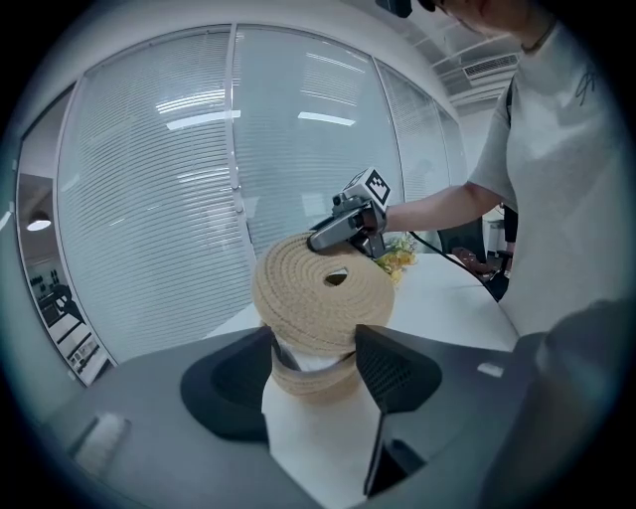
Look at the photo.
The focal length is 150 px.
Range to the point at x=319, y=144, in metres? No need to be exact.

0.67

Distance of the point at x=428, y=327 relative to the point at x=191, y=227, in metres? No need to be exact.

0.82

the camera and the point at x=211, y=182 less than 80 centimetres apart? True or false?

True

